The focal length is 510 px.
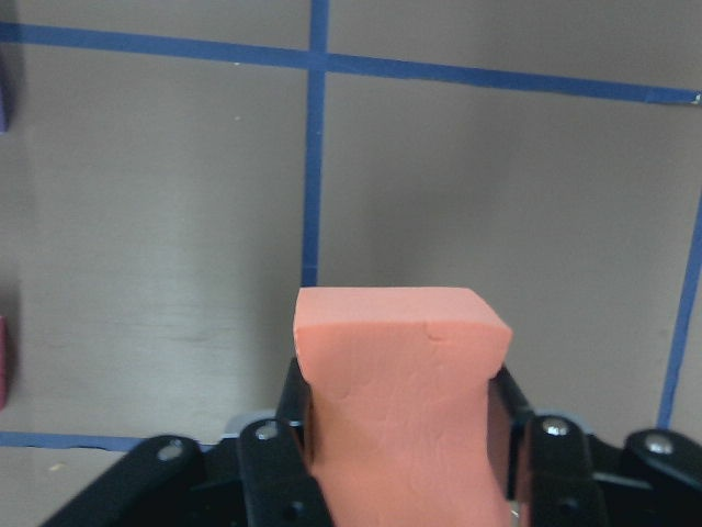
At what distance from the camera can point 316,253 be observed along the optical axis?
0.306 metres

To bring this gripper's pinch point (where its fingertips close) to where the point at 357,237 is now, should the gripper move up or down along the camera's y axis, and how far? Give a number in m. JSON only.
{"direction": "up", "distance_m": 0.053}

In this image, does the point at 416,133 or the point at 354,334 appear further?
the point at 416,133

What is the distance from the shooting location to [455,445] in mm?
145

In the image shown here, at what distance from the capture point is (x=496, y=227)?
31.0cm

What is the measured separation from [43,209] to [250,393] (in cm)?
16.1

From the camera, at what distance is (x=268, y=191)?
0.976ft

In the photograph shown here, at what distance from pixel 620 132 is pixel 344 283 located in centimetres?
18.7

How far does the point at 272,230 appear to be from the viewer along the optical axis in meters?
0.302

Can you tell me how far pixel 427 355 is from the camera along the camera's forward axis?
0.140 metres

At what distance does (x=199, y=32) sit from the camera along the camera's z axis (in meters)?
0.279

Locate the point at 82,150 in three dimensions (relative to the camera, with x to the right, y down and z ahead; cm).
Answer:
(-15.5, -6.2, 28.7)

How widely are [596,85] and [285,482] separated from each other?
0.294 m

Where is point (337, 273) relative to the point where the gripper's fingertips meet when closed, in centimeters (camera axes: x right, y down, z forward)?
(-2.5, -3.2, 15.0)

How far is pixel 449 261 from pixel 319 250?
0.258 feet

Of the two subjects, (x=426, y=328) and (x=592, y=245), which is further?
(x=592, y=245)

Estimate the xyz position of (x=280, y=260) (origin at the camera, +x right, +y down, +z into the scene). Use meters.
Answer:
(-0.047, -0.001, 0.305)

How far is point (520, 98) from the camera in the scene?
0.296m

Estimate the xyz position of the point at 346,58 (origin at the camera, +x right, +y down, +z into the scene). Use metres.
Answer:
(-0.008, -0.114, 0.286)

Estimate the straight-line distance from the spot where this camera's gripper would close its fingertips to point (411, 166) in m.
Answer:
0.171

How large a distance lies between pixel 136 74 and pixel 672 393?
38.4cm

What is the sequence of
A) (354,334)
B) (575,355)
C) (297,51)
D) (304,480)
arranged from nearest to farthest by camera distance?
1. (304,480)
2. (354,334)
3. (297,51)
4. (575,355)

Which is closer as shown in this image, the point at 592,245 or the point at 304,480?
the point at 304,480

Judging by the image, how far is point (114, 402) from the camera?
0.315m

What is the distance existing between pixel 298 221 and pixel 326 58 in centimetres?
9.2

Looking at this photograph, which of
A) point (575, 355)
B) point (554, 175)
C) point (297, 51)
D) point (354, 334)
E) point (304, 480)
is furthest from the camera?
point (575, 355)

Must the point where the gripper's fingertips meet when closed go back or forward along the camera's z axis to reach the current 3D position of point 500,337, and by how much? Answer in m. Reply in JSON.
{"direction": "back", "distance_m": 0.019}
